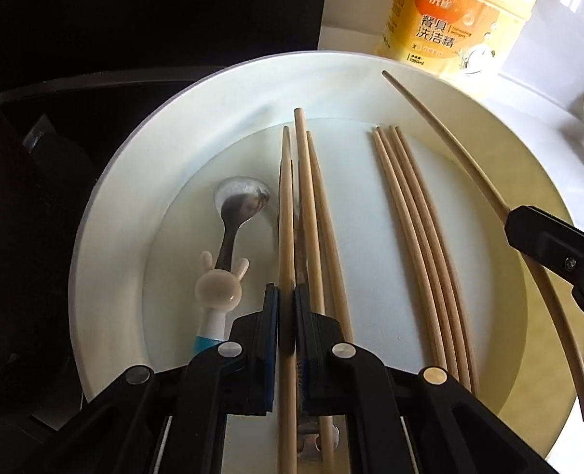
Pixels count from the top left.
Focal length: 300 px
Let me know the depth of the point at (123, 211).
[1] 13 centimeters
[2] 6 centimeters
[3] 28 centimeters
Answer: 1
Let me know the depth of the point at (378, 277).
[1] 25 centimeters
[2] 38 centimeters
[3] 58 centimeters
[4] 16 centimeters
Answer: 4
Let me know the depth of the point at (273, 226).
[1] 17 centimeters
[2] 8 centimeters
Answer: 1
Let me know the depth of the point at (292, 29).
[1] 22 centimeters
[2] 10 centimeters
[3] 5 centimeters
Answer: 1
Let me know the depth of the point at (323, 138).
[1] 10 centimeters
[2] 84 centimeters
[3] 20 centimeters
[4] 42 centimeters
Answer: 3
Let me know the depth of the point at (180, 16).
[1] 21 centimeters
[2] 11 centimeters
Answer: 1
